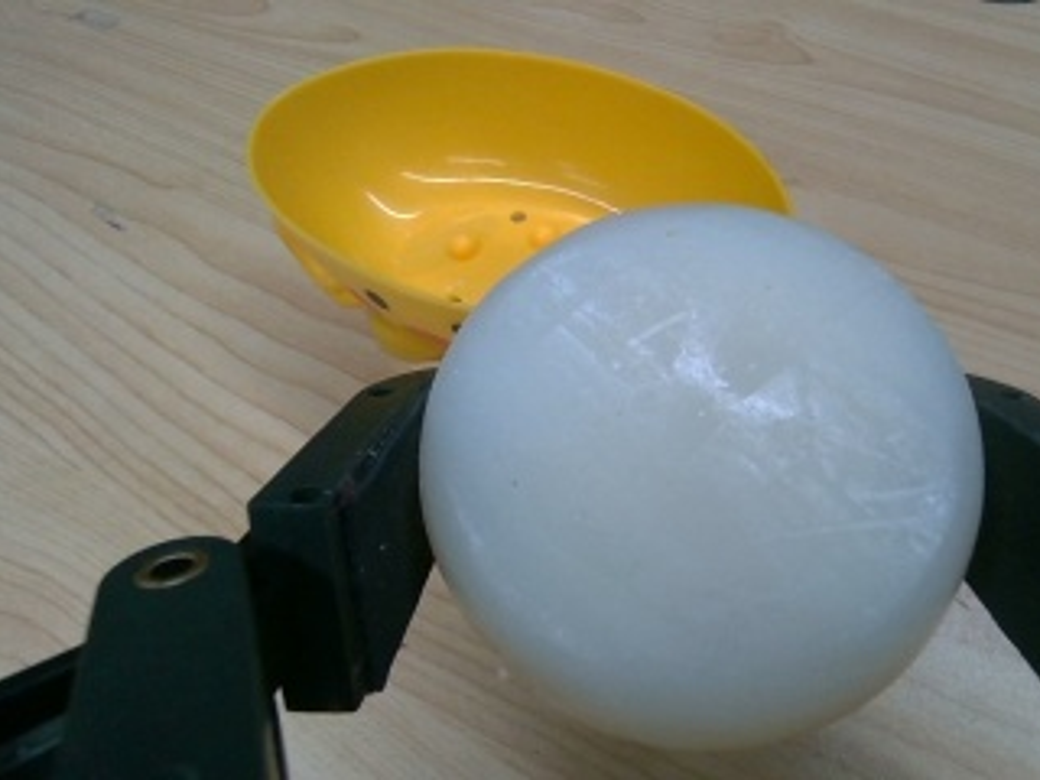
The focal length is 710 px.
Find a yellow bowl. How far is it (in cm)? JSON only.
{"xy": [437, 157], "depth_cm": 18.9}
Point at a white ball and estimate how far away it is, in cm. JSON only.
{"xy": [700, 440], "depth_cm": 7.2}
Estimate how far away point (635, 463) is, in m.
0.071
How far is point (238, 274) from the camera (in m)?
0.215
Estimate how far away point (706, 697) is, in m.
0.067
